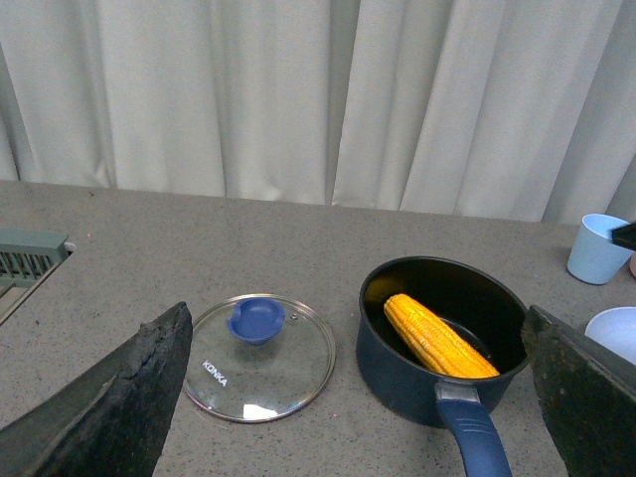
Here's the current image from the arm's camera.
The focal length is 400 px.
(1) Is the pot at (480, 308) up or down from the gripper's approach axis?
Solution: It's down in the gripper's frame.
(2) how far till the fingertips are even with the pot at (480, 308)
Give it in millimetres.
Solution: 273 mm or so.
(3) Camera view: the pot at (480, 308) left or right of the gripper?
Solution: The pot at (480, 308)? right.
